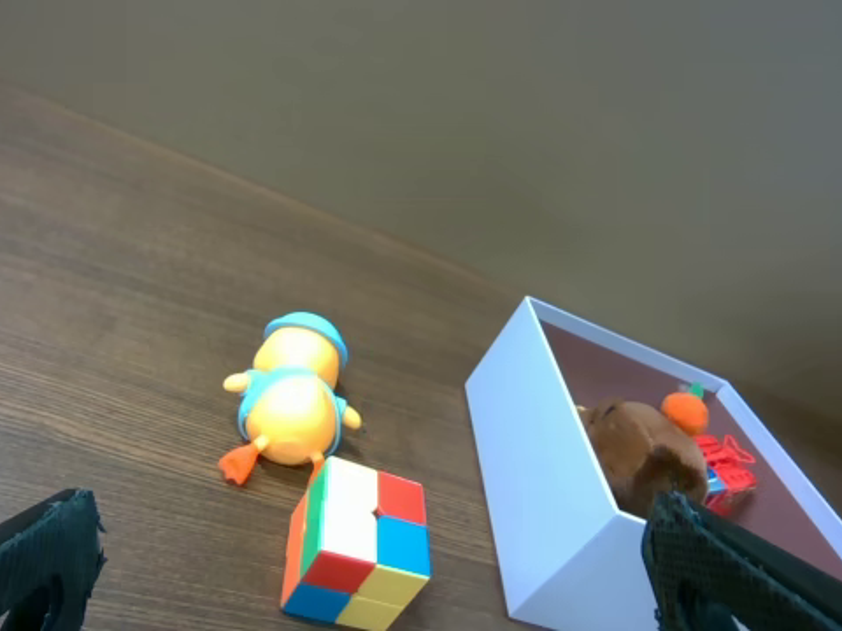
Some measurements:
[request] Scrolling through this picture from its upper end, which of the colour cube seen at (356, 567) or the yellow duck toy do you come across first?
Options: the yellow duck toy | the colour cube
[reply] the yellow duck toy
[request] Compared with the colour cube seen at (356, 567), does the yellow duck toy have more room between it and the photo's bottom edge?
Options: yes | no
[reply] yes
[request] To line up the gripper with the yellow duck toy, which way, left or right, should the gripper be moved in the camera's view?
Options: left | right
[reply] left
